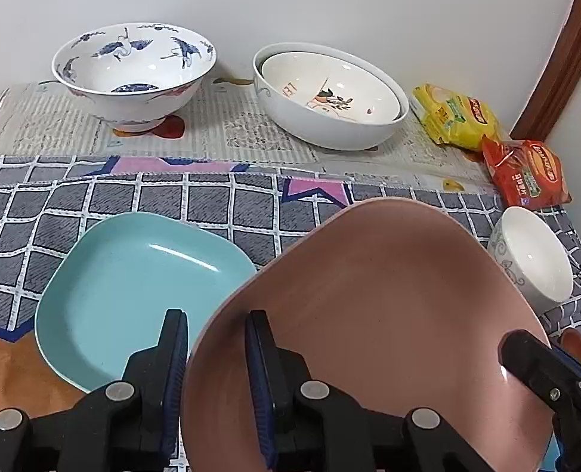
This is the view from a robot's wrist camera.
How far away from the viewer does the surface at (19, 203) sit? Tell me briefly. About 26.6 cm from the camera.
How far back from the lens is the surface at (114, 419)? Tell me briefly. Maybe 6.5 cm.
Give me the range from the camera to the pink plate @ (370, 321). Tell me briefly. Close to 14.9 cm.
From this vantage point, how far off is the surface at (246, 183)? Tell me briefly. It's roughly 33.3 cm from the lens.
